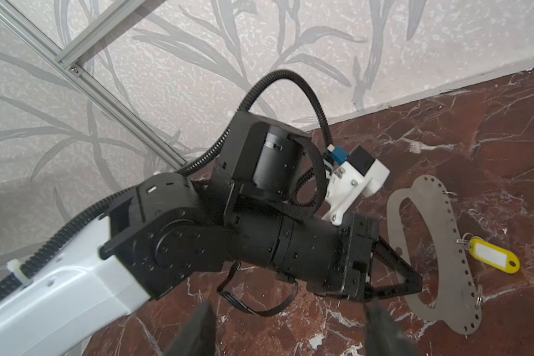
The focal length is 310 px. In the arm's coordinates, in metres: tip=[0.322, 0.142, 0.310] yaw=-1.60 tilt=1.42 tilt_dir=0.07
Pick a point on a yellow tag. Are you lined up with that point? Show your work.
Yellow tag: pixel (487, 253)
Spot straight below the gripper: below the picture
Offset right in the picture ≈ 0.073 m
Offset up in the picture ≈ 0.149 m
Picture right, in the arm's axes = (cos(yaw), sin(yaw)) = (cos(-1.60), sin(-1.60)) = (-0.029, -1.000)
Picture up, in the arm's axes = (-sin(yaw), cos(yaw)) = (1.000, -0.029)
Move = offset right × picture right + offset up × picture up = 0.073 × (-0.029, -1.000) + 0.149 × (1.000, -0.029) = (0.147, -0.077) m
New position = tip + move = (0.322, 0.142) + (0.147, -0.077) = (0.469, 0.065) m
Distance to move = √(0.147² + (-0.077)²) = 0.166 m
Lined up (within 0.02 m)? 0.166 ≥ 0.02, so no
